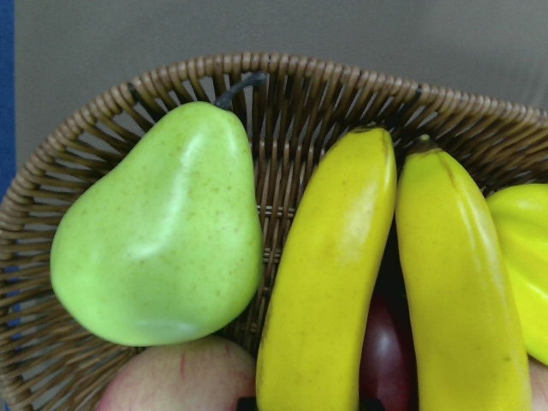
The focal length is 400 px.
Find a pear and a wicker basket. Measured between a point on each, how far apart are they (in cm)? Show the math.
Pear: pixel (158, 231), depth ≈ 12.6 cm
Wicker basket: pixel (102, 119), depth ≈ 14.2 cm
Offset in the image plane ≈ 4.6 cm
Depth offset = 14.2 - 12.6 = 1.6 cm
Straight-line distance = sqrt(offset in the image plane^2 + depth offset^2) = sqrt(4.6^2 + 1.6^2) = 4.9 cm
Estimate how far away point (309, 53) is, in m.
0.18
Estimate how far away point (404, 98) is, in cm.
14.5
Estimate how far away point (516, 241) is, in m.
0.15
